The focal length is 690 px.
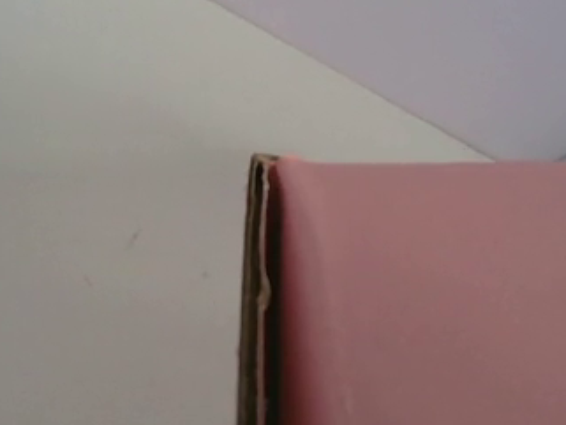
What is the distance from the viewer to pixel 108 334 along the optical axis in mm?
271

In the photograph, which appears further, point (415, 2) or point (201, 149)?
point (415, 2)

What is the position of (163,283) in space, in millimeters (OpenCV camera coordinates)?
(-54, 32, 309)

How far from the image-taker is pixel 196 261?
1.089 feet

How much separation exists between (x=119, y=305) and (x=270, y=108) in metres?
0.221

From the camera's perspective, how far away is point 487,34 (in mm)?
580

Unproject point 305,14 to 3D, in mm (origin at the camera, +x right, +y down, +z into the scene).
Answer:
(16, -142, 520)

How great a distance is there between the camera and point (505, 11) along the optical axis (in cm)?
56.5

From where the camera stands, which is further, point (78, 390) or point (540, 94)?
point (540, 94)

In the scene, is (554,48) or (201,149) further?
(554,48)

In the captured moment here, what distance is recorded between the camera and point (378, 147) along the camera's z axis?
21.96 inches

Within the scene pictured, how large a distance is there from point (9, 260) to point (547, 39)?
500 millimetres

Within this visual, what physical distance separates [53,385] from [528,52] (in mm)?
510

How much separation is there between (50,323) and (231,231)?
128 millimetres

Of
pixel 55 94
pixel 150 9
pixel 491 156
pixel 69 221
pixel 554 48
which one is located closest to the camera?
pixel 69 221

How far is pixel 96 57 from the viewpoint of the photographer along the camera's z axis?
367mm

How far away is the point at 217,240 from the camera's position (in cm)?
35.3

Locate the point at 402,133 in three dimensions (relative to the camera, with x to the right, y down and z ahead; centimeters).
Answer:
(10.3, -6.7, 60.8)

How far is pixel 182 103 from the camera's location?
15.69 inches

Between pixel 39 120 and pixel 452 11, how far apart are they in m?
0.355

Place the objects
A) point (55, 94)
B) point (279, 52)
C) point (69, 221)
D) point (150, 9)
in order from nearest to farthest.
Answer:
point (69, 221) → point (55, 94) → point (150, 9) → point (279, 52)

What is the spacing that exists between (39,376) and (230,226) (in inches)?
5.87

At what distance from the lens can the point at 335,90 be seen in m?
0.557
